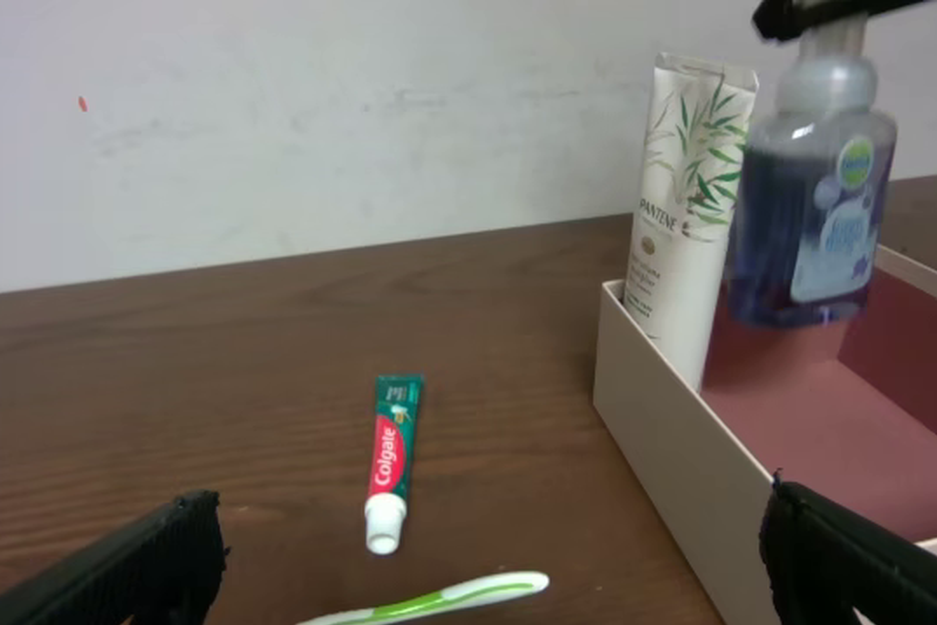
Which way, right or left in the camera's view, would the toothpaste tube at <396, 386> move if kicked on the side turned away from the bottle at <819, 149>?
right
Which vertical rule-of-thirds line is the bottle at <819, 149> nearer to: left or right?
right
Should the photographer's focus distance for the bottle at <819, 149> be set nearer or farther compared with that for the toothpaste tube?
nearer
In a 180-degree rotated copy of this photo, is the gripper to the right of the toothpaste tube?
no
